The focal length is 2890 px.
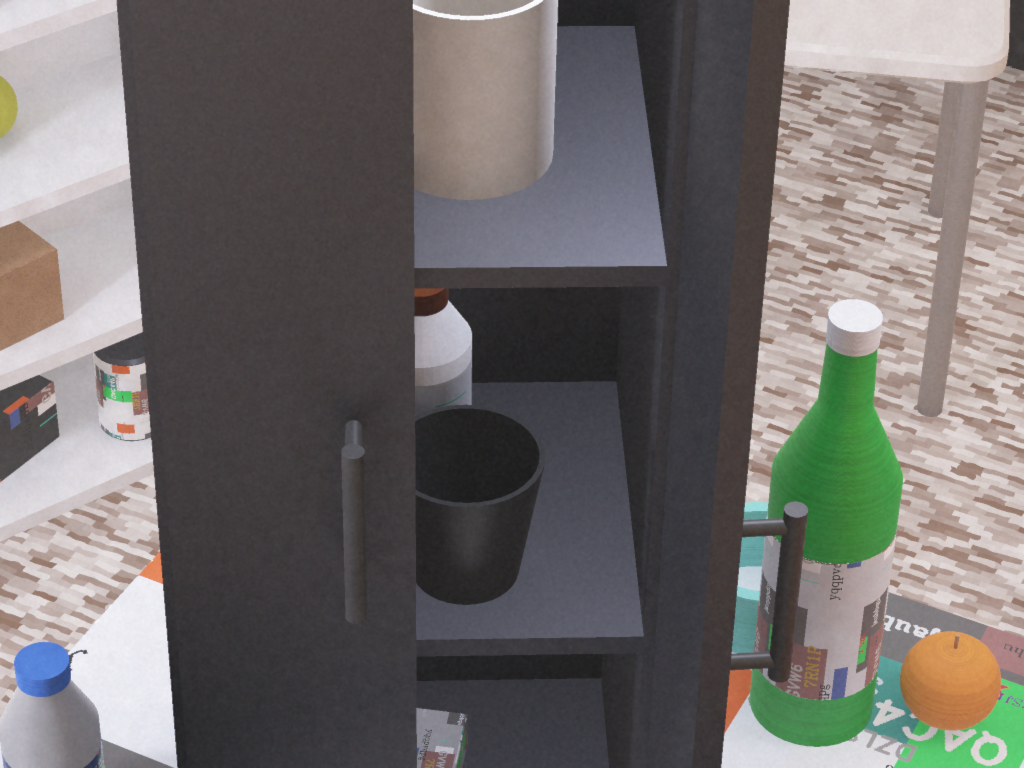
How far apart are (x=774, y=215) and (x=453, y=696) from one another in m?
1.760

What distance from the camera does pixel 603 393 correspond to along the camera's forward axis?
162.6 cm

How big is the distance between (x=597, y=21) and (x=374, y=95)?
270 mm

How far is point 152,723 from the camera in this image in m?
1.761

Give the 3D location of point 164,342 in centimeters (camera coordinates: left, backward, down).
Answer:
(15.9, -132.3, -1.9)

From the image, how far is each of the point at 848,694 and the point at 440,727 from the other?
9.69 inches

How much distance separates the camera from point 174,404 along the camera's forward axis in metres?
1.346

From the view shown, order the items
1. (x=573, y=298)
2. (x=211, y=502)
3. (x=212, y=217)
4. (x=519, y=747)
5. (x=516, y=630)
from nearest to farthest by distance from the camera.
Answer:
(x=212, y=217)
(x=211, y=502)
(x=516, y=630)
(x=573, y=298)
(x=519, y=747)

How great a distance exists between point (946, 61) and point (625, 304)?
1.385 metres

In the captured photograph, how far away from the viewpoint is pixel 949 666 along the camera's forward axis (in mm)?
1735

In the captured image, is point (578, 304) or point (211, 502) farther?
point (578, 304)

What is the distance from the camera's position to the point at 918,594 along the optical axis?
2932mm

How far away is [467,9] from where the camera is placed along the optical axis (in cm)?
139.0

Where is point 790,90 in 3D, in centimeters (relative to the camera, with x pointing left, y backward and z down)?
(-35.3, -366.2, -37.2)

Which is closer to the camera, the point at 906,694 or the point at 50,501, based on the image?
the point at 906,694

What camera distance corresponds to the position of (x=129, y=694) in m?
1.780

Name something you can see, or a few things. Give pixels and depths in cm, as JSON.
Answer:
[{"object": "cup", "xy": [472, 471], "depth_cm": 150.9}, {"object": "mug", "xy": [483, 95], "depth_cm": 132.8}]

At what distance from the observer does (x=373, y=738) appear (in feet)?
4.888
